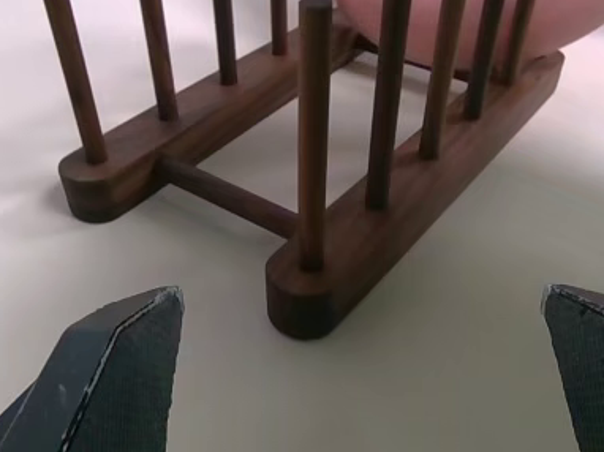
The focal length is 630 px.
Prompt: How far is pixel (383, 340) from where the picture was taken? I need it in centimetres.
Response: 18.1 cm

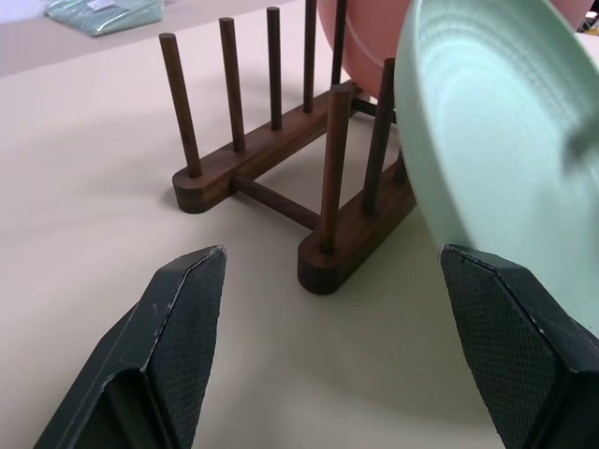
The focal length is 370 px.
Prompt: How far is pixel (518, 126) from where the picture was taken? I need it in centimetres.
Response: 18.7 cm

